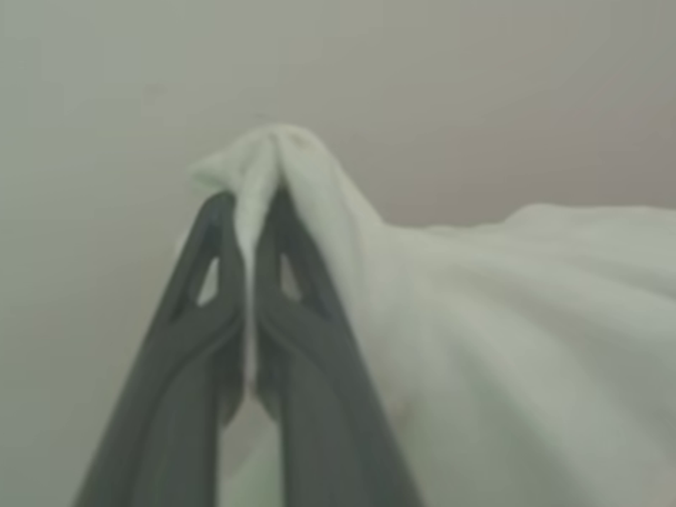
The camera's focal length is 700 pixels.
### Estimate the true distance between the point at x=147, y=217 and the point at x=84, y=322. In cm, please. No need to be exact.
6cm

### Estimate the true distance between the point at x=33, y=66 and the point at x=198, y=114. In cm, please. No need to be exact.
7cm

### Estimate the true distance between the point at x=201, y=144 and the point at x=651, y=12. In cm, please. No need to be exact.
19cm

